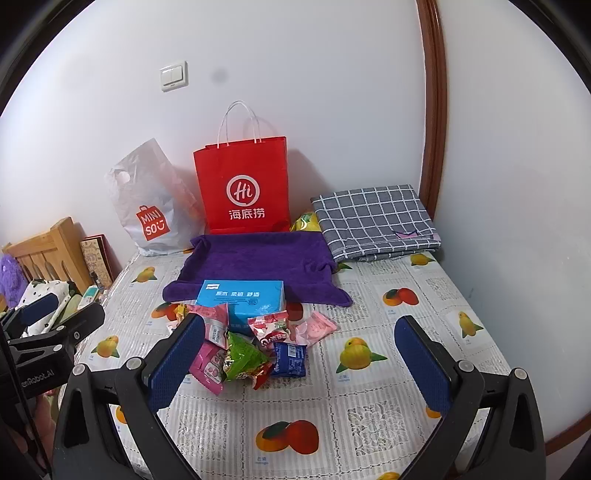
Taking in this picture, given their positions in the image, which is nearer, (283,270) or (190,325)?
(190,325)

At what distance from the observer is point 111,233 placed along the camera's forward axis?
69.3 cm

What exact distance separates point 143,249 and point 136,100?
19.12 inches

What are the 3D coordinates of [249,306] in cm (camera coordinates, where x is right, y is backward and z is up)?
(-8.2, -35.8, -9.0)

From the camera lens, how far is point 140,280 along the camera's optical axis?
0.492 metres

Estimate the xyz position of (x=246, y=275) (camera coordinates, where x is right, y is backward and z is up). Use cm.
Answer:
(-12.2, -50.6, -5.5)

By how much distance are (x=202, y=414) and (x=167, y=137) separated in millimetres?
703

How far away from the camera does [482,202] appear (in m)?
0.457

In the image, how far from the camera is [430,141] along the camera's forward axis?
0.580 m

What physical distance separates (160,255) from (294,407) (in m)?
0.557

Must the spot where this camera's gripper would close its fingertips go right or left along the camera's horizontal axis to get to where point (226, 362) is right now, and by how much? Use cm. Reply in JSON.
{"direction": "left", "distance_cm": 10.1}

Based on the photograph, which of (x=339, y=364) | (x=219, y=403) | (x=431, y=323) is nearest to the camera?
(x=219, y=403)

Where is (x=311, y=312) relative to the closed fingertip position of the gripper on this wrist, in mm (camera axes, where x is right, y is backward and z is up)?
(21, -289, -78)

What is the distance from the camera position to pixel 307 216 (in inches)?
24.79

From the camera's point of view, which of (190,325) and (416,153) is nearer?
(190,325)

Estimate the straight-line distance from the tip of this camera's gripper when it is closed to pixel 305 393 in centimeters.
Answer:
22.9

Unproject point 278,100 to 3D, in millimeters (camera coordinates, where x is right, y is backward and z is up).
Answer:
(-60, -527, 413)

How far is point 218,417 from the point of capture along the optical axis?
245 mm

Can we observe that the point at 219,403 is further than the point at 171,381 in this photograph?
Yes

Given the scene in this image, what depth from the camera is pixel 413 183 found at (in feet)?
2.245

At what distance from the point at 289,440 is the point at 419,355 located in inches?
10.17

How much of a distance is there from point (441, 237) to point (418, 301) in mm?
369

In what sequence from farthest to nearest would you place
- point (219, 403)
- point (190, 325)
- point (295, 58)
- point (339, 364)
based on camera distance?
point (295, 58) > point (339, 364) > point (219, 403) > point (190, 325)

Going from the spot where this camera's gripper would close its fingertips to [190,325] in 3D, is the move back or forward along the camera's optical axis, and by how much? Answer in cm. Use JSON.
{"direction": "back", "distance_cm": 3.7}

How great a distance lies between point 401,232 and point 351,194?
181mm

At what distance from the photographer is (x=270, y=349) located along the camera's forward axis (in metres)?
0.336

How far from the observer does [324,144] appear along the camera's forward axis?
23.93 inches
